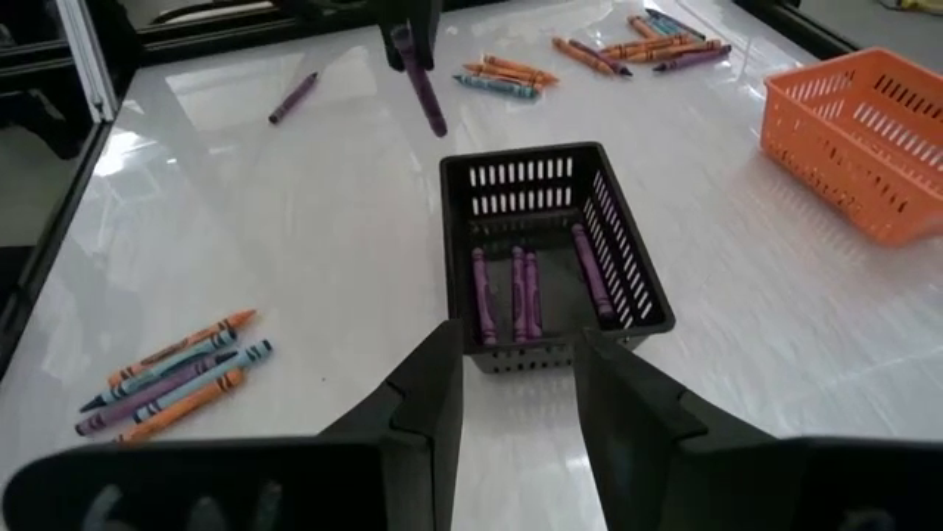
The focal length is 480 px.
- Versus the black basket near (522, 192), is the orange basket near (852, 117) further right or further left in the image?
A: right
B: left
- A
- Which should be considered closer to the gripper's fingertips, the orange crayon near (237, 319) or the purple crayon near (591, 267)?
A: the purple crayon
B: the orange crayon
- A
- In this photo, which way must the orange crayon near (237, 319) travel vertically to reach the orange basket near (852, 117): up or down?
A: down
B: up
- B
